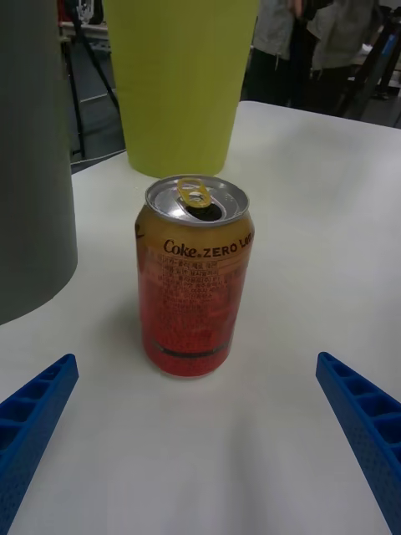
For the can, the width is 0.062 metres.
Based on the photo, the length of the can is estimated at 0.132 metres.
Of the gray cup and the can, the camera is closer to the can.
